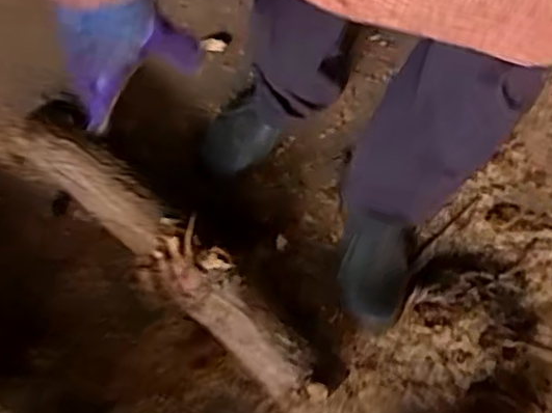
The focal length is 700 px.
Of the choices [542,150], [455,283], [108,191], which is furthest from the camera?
[542,150]

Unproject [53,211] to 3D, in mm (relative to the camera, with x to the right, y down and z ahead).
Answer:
(-297, 6, 917)

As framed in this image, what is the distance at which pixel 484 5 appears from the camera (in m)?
0.567

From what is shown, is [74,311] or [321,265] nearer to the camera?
[74,311]

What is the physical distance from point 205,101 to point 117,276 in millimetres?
291

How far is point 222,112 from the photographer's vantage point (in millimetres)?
956

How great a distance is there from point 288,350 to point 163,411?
0.588 ft

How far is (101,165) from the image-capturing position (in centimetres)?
83.7

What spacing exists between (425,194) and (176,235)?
286 millimetres

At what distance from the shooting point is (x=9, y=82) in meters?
0.968

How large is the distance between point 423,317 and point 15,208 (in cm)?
55.7

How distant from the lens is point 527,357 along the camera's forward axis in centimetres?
91.3

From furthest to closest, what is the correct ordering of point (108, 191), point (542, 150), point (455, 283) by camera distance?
1. point (542, 150)
2. point (455, 283)
3. point (108, 191)

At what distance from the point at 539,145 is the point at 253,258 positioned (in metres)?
0.448

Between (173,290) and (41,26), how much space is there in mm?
445

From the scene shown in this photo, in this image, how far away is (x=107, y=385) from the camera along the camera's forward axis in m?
0.841

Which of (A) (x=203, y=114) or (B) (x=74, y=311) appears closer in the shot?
(B) (x=74, y=311)

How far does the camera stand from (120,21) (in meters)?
0.546

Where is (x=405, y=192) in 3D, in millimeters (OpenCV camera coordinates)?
(139, -15, 770)

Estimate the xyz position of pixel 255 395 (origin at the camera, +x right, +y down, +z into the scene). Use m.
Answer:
(-0.026, 0.238, 0.879)

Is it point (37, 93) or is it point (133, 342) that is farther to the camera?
point (37, 93)

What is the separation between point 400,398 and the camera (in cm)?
88.6

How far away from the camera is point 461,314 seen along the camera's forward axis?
92.4 centimetres
